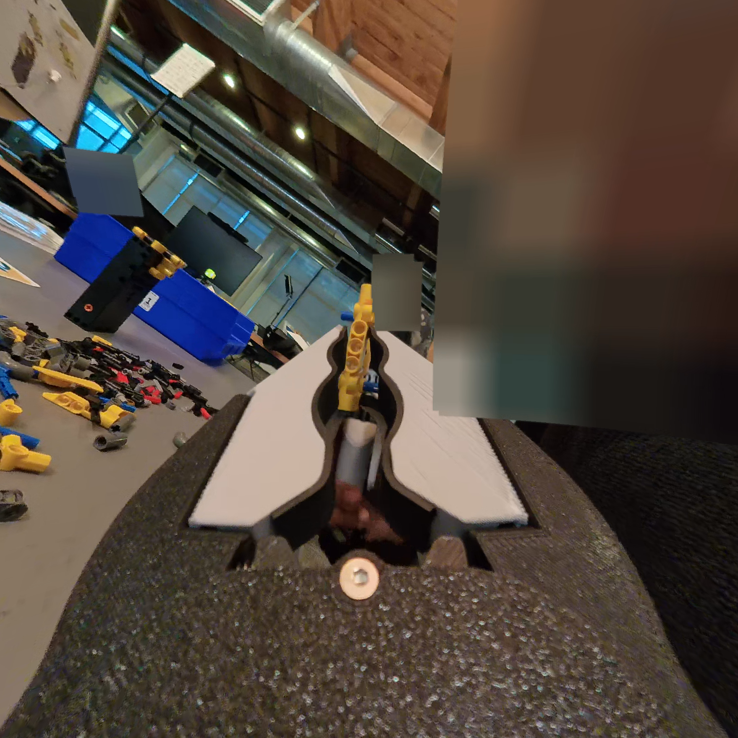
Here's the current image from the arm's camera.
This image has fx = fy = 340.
Which of point <430, 440> and point <186, 428> is the camera farther from? Tell me briefly.
Answer: Point <186, 428>, I'd say.
Compared with point <295, 144>, is point <501, 496> farther from the camera?
Answer: Nope.
Estimate how far point <186, 428> lies from point <595, 697> in the physical scene. (Unit: meters) Round it. Tell me briefly.
Answer: Just about 0.30 m.
